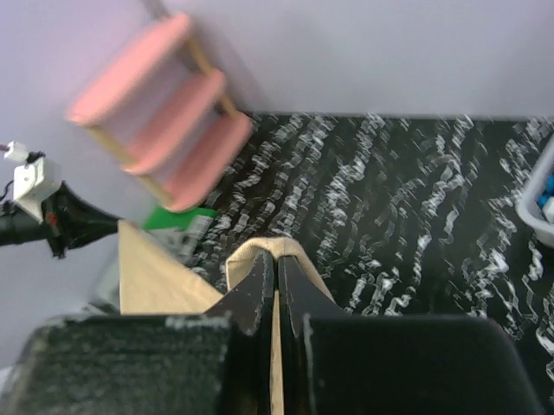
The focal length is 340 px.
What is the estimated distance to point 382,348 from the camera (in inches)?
1.26

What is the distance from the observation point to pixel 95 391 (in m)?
0.030

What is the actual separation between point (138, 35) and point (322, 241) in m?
0.724

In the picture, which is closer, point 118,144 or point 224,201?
point 118,144

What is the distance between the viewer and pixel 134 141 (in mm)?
900

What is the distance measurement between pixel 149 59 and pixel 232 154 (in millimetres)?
346

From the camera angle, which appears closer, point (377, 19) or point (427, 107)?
point (377, 19)

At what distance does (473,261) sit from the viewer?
23.18 inches

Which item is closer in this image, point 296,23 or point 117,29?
point 296,23

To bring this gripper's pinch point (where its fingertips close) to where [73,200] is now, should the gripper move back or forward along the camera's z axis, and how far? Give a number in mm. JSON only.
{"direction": "forward", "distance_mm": 331}

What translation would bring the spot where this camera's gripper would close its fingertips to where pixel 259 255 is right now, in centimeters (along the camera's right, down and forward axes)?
(-0.6, -0.2, -1.8)

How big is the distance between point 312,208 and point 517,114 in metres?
0.485

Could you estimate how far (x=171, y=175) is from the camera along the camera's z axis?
3.419 feet

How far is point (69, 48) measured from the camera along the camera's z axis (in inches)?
30.16

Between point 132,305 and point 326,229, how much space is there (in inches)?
16.19

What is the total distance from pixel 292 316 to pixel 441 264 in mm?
608

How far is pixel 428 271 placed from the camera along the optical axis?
0.608m

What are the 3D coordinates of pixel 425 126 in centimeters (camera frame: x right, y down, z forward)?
(34.6, -20.2, 80.5)

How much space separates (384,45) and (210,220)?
58.6 centimetres

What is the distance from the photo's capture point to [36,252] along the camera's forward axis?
78.5 centimetres

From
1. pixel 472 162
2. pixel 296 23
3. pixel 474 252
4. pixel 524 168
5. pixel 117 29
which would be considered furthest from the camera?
pixel 117 29

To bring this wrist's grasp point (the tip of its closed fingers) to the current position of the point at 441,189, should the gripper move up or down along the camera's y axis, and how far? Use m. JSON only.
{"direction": "up", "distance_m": 0.064}

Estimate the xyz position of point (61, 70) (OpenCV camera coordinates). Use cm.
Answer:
(-49.6, -32.0, 76.1)

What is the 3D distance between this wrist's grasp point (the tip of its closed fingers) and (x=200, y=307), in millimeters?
372

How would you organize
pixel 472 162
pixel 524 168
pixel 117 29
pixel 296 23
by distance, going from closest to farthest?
pixel 524 168
pixel 472 162
pixel 296 23
pixel 117 29

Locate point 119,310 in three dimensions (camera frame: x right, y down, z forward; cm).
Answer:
(-39.1, 24.2, 81.6)

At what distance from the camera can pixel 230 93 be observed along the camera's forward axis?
43.11 inches
